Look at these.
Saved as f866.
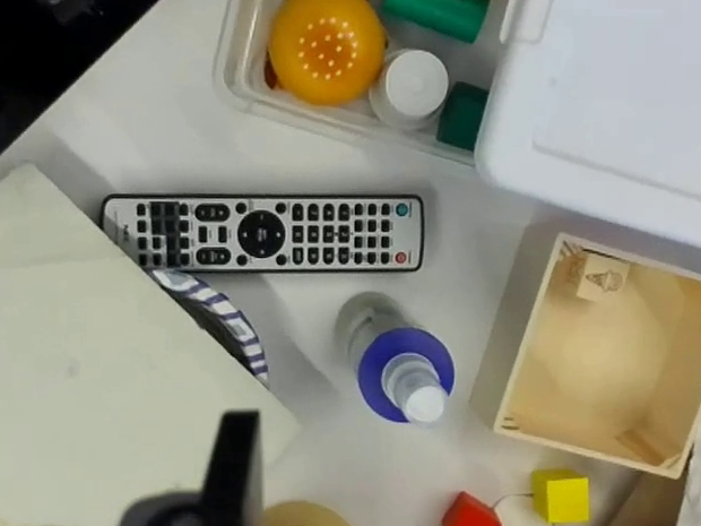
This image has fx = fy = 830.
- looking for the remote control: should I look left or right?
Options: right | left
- left
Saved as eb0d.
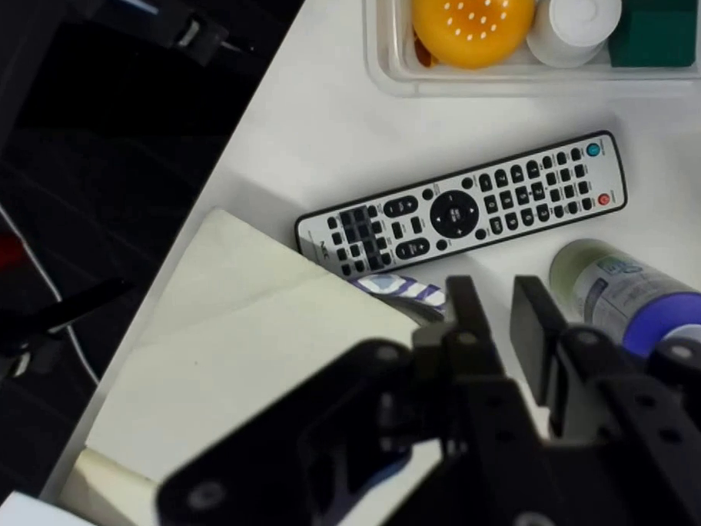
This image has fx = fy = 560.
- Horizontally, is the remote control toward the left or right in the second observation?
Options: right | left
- right
